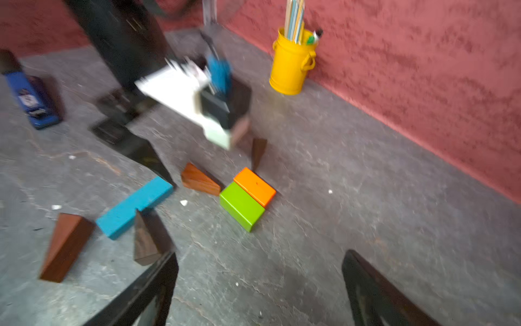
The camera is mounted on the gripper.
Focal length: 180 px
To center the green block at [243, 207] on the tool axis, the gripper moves 21 millimetres left and 77 millimetres down.
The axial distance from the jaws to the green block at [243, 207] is 132 millimetres.
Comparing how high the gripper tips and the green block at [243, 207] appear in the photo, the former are lower.
